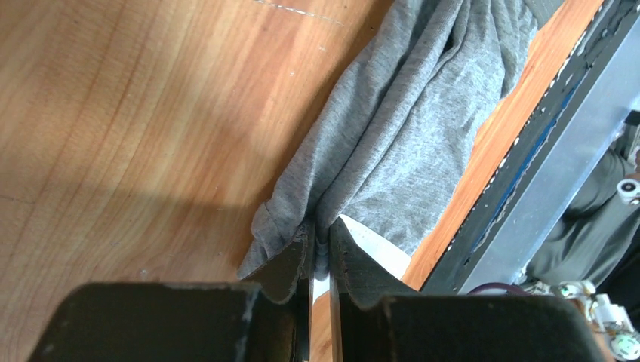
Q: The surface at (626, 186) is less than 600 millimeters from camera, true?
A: no
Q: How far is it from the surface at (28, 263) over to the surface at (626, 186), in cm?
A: approximately 104.8 centimeters
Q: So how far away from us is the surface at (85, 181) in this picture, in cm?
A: approximately 8.9 centimeters
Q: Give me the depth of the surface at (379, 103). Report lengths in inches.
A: approximately 5.3 inches
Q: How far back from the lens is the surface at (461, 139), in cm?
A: approximately 17.0 centimeters
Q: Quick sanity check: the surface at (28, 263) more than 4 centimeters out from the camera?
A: yes
